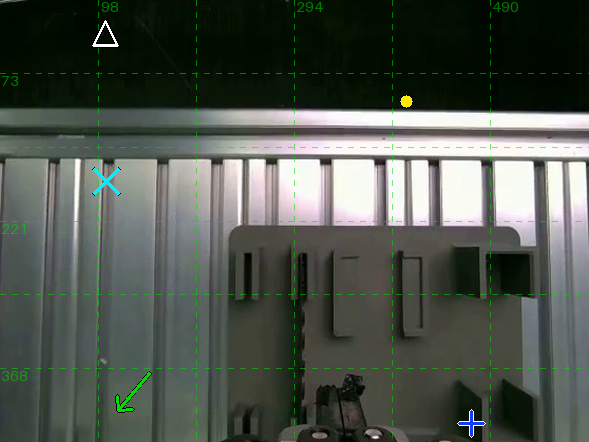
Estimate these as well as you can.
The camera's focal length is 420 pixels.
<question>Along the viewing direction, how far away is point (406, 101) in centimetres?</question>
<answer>Approx. 108.0 centimeters</answer>
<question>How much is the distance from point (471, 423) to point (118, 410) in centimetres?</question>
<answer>Approx. 24.0 centimeters</answer>
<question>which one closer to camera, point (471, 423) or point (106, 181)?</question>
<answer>Point (471, 423)</answer>
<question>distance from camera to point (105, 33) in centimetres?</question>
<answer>Approx. 110.9 centimeters</answer>
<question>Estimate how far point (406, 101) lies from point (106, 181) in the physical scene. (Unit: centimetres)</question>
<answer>Approx. 92.7 centimeters</answer>
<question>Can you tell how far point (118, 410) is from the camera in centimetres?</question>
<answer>Approx. 29.5 centimeters</answer>
